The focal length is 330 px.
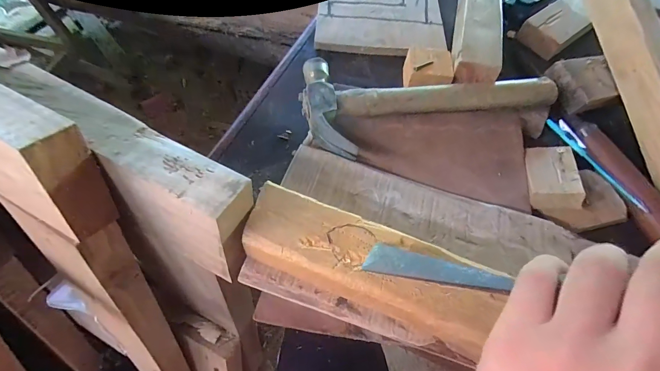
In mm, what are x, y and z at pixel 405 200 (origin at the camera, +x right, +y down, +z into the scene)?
(69, 13, 301)

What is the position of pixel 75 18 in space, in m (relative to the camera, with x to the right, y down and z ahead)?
(-1.126, -0.737, 1.462)

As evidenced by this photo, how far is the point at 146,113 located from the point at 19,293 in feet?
2.957

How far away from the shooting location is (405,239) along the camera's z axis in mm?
241

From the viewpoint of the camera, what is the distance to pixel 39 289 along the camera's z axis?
0.465 metres

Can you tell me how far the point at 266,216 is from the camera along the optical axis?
241 mm

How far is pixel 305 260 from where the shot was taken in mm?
228

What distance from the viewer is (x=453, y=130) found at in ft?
1.186

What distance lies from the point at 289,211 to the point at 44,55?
5.909 feet

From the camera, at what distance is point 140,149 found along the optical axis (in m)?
0.227

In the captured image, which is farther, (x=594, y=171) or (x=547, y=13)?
(x=547, y=13)

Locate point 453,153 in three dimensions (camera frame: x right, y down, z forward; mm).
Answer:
(131, -34, 351)

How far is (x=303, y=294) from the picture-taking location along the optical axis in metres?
0.255

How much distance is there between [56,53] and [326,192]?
181.2cm

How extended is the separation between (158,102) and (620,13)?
51.87 inches

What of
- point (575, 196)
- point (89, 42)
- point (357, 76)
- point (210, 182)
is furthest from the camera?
point (89, 42)

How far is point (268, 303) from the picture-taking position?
0.856 feet

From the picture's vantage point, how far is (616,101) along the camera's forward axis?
1.253ft

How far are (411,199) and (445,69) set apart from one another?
0.584 ft

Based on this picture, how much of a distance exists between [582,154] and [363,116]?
0.252m

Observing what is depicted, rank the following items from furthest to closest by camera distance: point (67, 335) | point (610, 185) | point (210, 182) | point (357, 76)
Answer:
point (67, 335), point (357, 76), point (610, 185), point (210, 182)

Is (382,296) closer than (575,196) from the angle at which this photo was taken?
Yes
